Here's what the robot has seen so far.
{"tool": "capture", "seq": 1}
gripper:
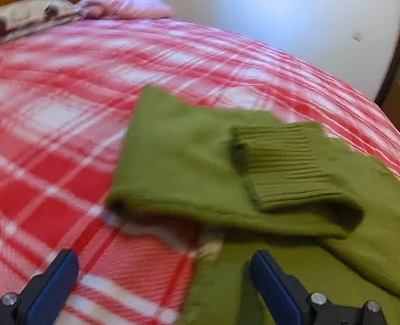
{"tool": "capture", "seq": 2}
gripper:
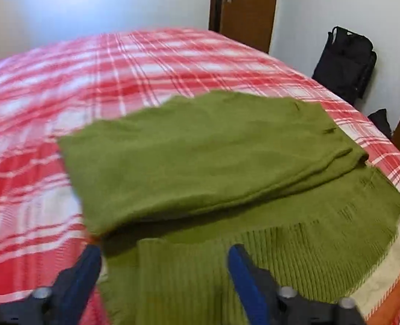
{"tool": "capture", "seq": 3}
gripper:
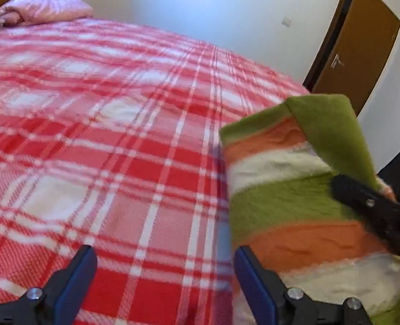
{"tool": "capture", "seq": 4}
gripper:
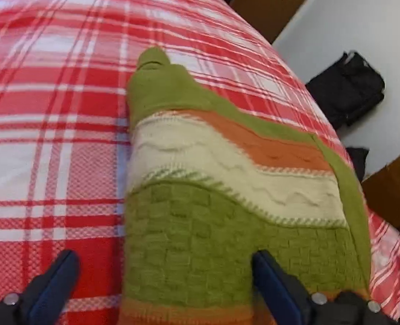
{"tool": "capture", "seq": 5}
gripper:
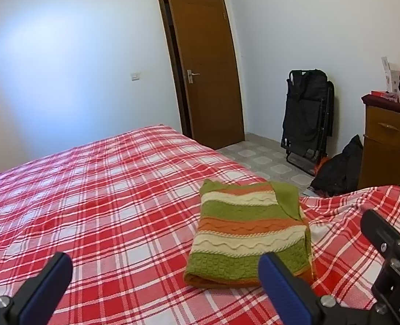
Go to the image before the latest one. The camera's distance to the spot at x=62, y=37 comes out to 18.5 cm.
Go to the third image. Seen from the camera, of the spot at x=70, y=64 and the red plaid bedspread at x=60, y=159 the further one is the spot at x=70, y=64.
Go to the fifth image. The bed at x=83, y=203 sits 57.1 cm from the camera.
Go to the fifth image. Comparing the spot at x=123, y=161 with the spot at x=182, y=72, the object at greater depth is the spot at x=182, y=72.
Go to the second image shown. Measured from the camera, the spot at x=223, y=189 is 19.0 cm away.
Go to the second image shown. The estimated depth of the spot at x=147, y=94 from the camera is 36.1 cm.
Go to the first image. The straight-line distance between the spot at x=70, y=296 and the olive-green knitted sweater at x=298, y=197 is 13.4 cm.
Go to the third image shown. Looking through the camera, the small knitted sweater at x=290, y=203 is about 15.2 cm away.
